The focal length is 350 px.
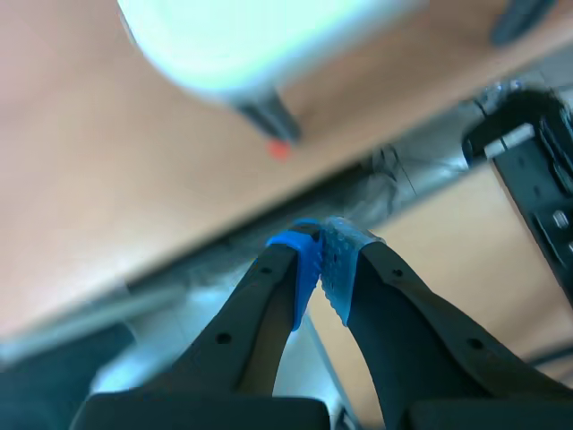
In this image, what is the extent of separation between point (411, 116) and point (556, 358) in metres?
0.266

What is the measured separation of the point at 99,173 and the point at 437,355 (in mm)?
484

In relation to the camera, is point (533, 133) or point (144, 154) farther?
point (144, 154)

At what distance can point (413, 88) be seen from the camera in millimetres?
374

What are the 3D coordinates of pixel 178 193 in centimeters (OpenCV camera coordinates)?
(-13.7, -3.6, 43.7)

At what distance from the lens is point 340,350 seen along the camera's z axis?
1.240ft

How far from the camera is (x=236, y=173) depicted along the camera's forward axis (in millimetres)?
421

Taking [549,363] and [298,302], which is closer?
[298,302]

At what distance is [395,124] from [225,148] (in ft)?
0.646

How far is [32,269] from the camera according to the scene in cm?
47.8

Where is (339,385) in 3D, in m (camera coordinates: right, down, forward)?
(0.054, 0.177, 0.378)

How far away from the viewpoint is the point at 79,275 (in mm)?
463

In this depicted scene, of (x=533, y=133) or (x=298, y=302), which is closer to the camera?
(x=298, y=302)

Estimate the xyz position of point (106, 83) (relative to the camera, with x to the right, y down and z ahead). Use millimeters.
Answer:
(-236, -179, 450)

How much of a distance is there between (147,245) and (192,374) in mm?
421

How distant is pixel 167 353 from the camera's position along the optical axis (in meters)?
1.244

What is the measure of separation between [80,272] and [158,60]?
377mm

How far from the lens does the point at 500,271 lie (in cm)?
34.3

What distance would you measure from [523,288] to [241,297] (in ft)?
1.163

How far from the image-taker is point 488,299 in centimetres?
34.5

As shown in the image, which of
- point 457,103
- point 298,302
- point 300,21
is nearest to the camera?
point 298,302

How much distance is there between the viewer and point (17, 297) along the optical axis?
19.03 inches

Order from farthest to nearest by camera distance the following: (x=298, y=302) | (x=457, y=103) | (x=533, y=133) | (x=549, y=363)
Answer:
(x=457, y=103), (x=533, y=133), (x=549, y=363), (x=298, y=302)
